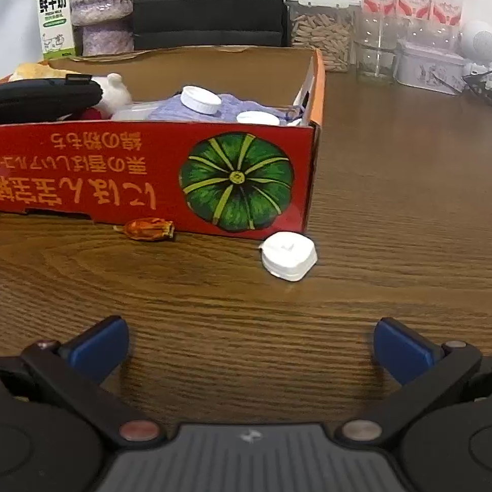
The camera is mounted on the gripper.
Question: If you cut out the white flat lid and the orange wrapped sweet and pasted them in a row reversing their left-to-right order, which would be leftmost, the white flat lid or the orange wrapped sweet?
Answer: the white flat lid

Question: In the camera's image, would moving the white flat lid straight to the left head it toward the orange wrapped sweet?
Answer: yes

